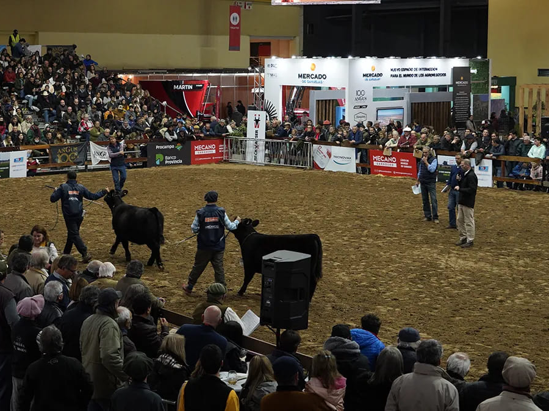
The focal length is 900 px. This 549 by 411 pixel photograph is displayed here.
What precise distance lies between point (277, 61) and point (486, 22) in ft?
68.2

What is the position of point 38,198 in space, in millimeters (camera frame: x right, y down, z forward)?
(-5856, -166, 22294)

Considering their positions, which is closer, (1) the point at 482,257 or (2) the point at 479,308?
(2) the point at 479,308

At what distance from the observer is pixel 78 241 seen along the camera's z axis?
598 inches

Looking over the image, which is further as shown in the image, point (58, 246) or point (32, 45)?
point (32, 45)

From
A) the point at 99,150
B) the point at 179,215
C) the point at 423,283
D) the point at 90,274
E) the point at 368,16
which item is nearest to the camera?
the point at 90,274

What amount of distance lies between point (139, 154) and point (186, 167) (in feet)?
5.22

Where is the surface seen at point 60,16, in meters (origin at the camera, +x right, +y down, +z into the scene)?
(-9.69, -8.57, 40.80)

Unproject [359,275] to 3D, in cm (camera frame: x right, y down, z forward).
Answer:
(141, 116, 1498)

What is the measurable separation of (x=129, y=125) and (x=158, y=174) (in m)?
5.45

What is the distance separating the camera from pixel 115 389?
298 inches

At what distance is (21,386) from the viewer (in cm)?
779

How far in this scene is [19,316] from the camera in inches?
325

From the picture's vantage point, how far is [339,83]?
30.1 m

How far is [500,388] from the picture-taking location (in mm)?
6813

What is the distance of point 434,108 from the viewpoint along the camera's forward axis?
3501 centimetres

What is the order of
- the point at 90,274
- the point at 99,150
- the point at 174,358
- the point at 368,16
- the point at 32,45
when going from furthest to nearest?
the point at 368,16 → the point at 32,45 → the point at 99,150 → the point at 90,274 → the point at 174,358

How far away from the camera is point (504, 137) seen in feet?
85.6

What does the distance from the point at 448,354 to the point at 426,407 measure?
4561 mm

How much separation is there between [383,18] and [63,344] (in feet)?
151

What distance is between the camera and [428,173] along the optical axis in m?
19.4

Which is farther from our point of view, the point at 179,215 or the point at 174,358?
the point at 179,215

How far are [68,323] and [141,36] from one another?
3679cm
